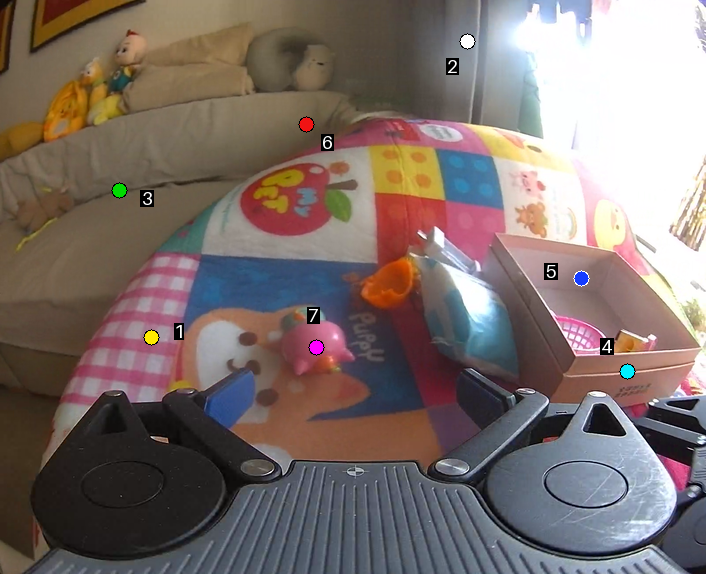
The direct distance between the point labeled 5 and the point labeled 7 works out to 36.6 cm.
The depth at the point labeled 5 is 37.1 cm.
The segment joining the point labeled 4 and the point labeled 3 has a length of 135.9 cm.
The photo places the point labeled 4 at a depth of 19.2 cm.
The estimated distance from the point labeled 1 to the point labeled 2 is 88.2 cm.
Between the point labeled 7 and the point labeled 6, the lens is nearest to the point labeled 7.
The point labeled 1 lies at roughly 25.7 cm from the camera.
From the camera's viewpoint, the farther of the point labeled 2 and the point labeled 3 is the point labeled 3.
